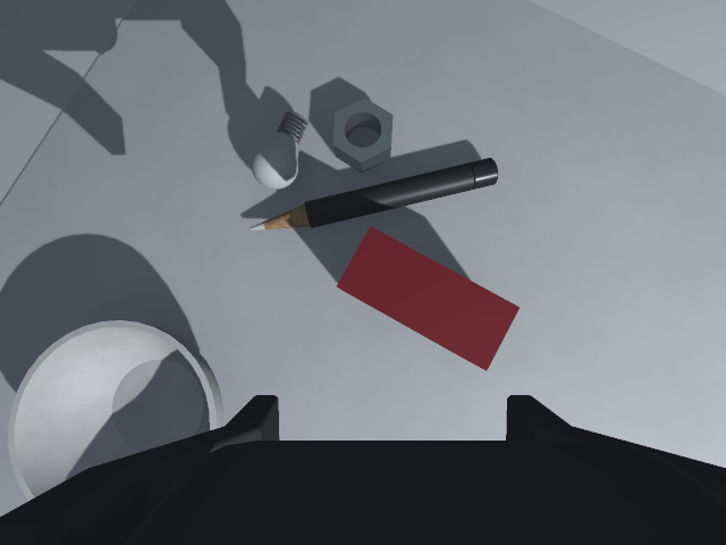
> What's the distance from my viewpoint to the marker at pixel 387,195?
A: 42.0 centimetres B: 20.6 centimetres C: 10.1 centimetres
B: 20.6 centimetres
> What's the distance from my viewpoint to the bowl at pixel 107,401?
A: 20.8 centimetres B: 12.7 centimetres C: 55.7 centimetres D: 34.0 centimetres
A: 20.8 centimetres
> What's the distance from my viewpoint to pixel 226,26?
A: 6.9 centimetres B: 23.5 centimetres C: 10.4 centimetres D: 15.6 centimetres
B: 23.5 centimetres
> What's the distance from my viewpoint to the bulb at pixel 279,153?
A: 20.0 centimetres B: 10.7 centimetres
A: 20.0 centimetres
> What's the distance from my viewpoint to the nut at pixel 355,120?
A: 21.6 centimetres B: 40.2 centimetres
A: 21.6 centimetres
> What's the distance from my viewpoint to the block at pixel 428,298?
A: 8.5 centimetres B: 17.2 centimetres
B: 17.2 centimetres
